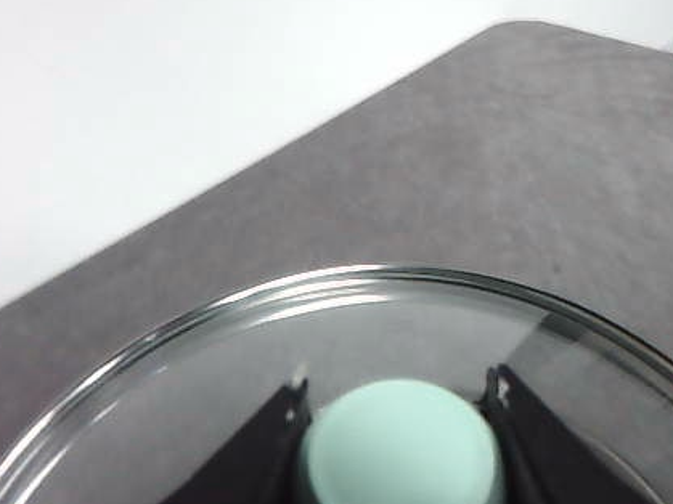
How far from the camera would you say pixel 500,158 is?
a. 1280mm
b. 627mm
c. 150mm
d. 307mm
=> b
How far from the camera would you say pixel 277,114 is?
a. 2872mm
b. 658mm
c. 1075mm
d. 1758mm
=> b
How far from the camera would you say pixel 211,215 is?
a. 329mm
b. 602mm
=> b
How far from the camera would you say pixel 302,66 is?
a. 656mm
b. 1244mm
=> a
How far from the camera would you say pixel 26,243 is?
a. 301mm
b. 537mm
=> b
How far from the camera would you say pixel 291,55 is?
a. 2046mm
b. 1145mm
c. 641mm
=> c
